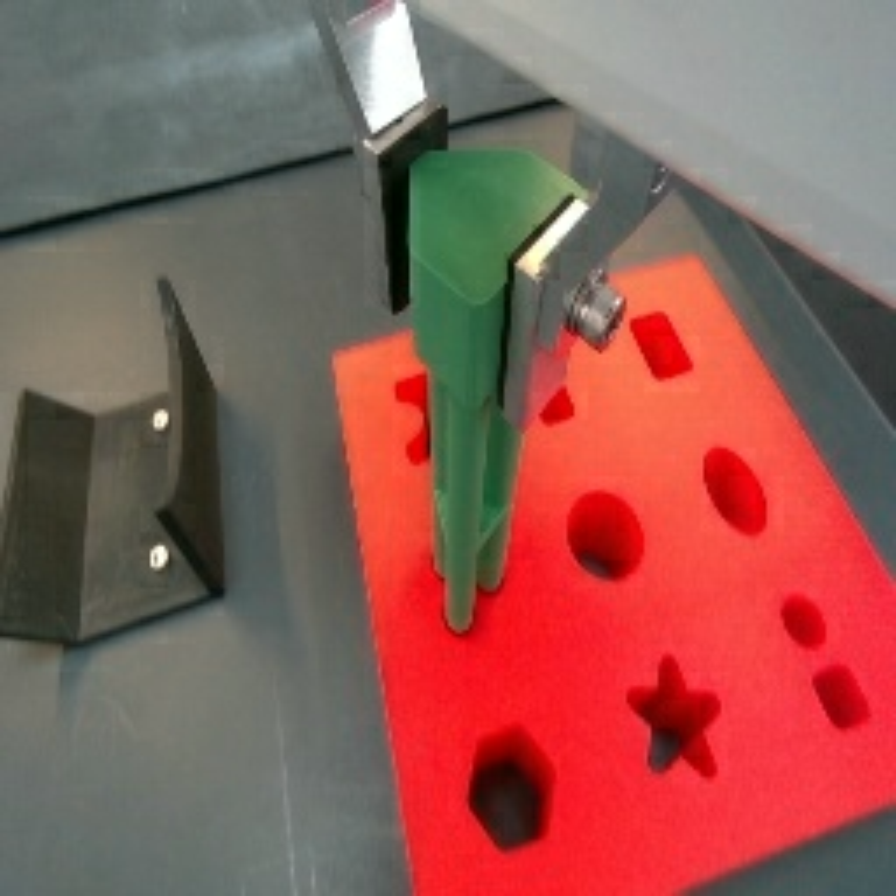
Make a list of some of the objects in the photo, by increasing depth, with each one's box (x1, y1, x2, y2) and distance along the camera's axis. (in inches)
- red shape sorting board: [336, 259, 896, 896]; 8.9 in
- black plastic bracket: [0, 280, 224, 644]; 12.5 in

